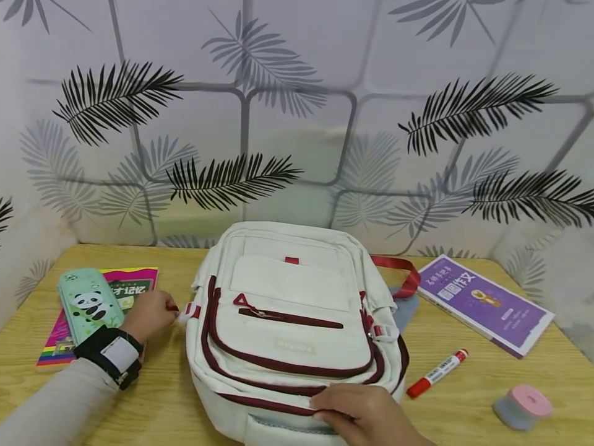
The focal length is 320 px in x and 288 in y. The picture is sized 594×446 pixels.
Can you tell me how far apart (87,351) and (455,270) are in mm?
717

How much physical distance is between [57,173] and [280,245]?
472 mm

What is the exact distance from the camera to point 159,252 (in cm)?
69.7

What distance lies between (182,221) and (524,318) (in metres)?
0.704

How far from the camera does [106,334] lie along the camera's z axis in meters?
0.381

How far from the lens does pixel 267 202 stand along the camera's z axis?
69.1 centimetres

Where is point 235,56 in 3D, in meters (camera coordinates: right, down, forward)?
(-0.096, -0.285, 0.489)

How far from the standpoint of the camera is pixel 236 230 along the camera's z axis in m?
0.667

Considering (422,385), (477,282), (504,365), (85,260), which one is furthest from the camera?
(477,282)

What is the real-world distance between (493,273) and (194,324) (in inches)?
26.58

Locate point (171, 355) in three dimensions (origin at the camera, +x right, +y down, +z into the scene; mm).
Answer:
(-202, 235, 492)

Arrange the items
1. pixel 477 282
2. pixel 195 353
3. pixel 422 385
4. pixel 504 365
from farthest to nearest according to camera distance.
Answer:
pixel 477 282 > pixel 504 365 > pixel 422 385 > pixel 195 353

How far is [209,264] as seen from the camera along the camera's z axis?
1.876 ft

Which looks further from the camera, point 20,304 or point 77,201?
point 77,201

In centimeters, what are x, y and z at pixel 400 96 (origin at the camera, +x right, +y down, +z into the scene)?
(16.7, -23.0, 55.4)

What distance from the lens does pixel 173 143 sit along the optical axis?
564 mm

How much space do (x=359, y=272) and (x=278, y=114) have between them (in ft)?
1.187

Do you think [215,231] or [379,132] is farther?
[215,231]

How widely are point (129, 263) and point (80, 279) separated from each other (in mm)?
125

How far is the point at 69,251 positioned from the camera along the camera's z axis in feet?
2.191

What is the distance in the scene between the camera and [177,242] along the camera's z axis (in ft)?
2.380

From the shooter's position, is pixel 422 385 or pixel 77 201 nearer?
pixel 422 385

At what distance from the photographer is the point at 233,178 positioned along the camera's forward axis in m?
0.633
